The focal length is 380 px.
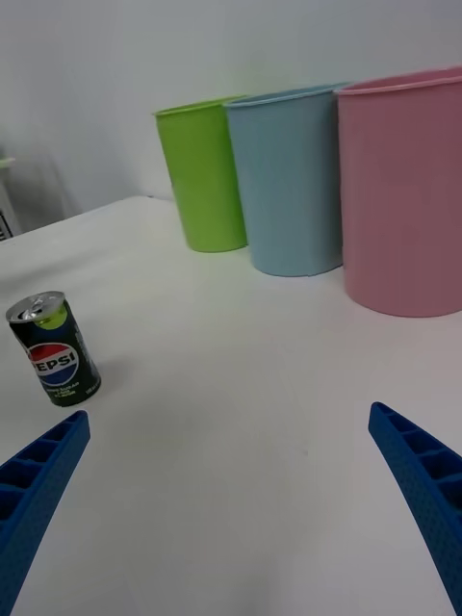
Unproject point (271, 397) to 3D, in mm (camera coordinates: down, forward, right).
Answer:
(77, 336, 40)

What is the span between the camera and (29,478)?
4.25 inches

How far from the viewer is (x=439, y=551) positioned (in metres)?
0.089

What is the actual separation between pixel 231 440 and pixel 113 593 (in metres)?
0.126

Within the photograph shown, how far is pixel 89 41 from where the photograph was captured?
929 mm

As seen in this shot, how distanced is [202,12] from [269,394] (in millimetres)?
651

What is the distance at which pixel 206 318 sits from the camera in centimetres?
46.9

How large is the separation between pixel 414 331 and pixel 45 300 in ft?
1.174

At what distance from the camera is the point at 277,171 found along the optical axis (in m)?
0.453

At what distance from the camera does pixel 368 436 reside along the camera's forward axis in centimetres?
28.5

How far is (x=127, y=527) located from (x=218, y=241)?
46.8 cm

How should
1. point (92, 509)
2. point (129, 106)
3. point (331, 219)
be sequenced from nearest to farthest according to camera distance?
point (92, 509) < point (331, 219) < point (129, 106)

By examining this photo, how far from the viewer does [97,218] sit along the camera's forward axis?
3.211ft

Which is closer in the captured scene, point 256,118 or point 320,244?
point 256,118

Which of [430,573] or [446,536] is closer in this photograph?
[446,536]

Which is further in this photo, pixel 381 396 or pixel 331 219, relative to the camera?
pixel 331 219

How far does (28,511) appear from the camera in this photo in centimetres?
9.3

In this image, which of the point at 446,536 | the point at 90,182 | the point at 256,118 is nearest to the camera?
the point at 446,536

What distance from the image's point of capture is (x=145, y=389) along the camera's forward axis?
1.222 feet

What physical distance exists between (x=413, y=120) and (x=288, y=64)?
333 mm

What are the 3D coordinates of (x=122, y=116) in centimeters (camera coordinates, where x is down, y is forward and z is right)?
(-50.4, 97.4, -27.1)

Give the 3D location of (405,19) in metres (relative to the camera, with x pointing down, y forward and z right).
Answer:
(-0.330, 0.423, 0.202)

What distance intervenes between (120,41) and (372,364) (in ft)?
2.917
